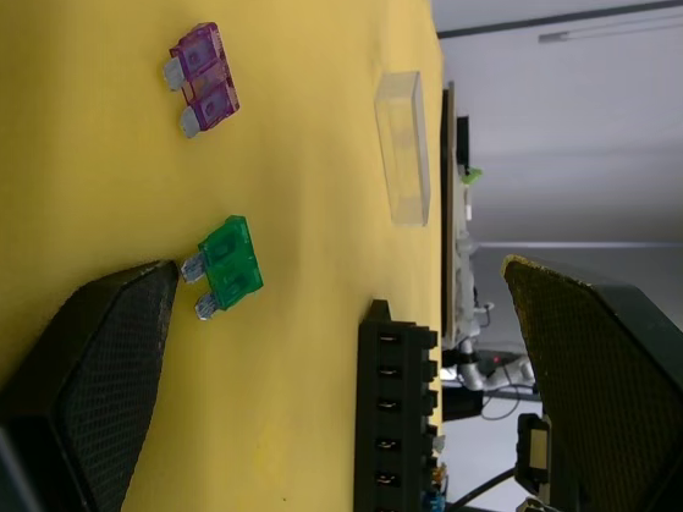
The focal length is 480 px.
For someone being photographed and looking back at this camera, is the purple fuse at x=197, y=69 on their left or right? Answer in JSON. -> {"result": "right"}
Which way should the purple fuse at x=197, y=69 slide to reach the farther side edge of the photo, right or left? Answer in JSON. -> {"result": "right"}
